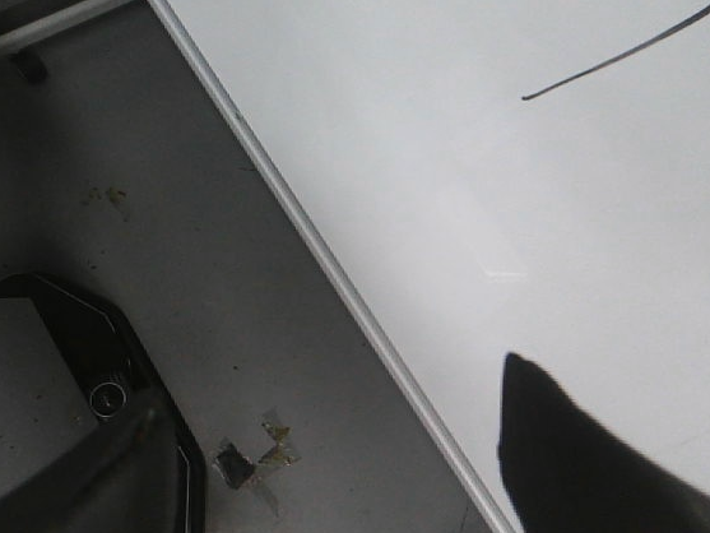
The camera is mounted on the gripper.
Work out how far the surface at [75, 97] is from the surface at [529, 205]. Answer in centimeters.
It comes to 108.7 cm.
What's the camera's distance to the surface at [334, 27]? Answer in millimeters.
426 mm, roughly.
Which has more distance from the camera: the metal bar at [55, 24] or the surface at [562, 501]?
The metal bar at [55, 24] is deeper.
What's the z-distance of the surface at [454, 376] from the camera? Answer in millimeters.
451 mm from the camera.
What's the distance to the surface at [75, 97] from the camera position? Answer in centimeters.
That's 120.3 cm.
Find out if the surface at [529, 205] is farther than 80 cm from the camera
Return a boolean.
False
